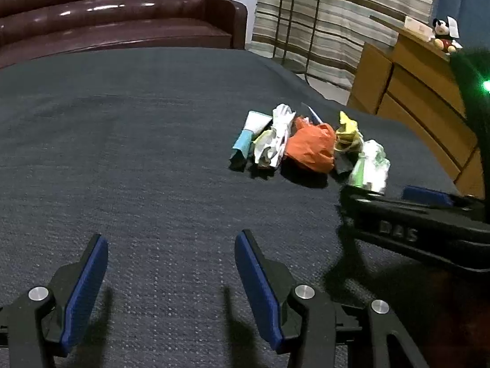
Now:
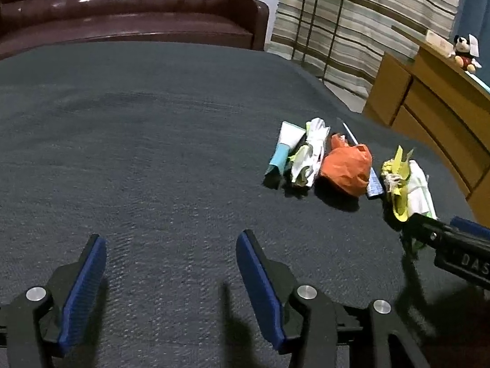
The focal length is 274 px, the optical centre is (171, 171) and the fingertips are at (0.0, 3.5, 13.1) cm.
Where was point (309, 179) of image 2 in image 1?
[273, 160]
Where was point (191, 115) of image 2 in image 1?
[159, 111]
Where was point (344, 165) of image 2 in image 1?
[305, 143]
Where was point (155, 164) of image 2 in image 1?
[123, 156]
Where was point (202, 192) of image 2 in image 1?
[167, 178]
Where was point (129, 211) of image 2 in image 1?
[98, 198]
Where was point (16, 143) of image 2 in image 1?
out of view
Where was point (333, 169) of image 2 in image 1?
[296, 148]
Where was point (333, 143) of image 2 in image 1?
[297, 125]
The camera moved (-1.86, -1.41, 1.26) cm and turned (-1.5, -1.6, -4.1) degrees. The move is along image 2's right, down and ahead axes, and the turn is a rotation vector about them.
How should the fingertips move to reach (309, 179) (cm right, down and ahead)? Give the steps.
In image 1: (273, 160)
Lens distortion: too large to triangulate
Estimated depth ≈ 18.1 cm
Right of the camera ≈ 10.0 cm
Down from the camera ≈ 0.6 cm
Offset = (right, down, depth) - fingertips = (10.0, 0.6, 18.1) - (0.0, 3.5, 13.1) = (10.0, -2.9, 5.0) cm
Between the fingers? no
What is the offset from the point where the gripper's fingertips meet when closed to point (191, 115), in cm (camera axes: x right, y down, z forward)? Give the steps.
In image 1: (159, 111)
Lens distortion: small
Corrected for the turn = (159, 111) rotated by (1.5, 1.6, 4.1) degrees = (171, 103)
Shift in x = 171 - 191 = -20 px
Pixels from centre = 171 - 171 = 0 px
Depth = (focal length × move right - pixels from centre × move ahead) / shift = (274 × (-1.86) - 0 × 1.26) / (-20) = (-509.64 - 0) / (-20) = -509.64 / (-20) = 25.5 cm
Right of the camera = (x - centre x) × depth / focal length = (191 - 171) × 25.5 / 274 = 1.9 cm
Down from the camera = (y - centre y) × depth / focal length = (115 - 171) × 25.5 / 274 = -5.2 cm
Offset = (right, down, depth) - fingertips = (1.9, -5.2, 25.5) - (0.0, 3.5, 13.1) = (1.9, -8.7, 12.4) cm
Between the fingers? no
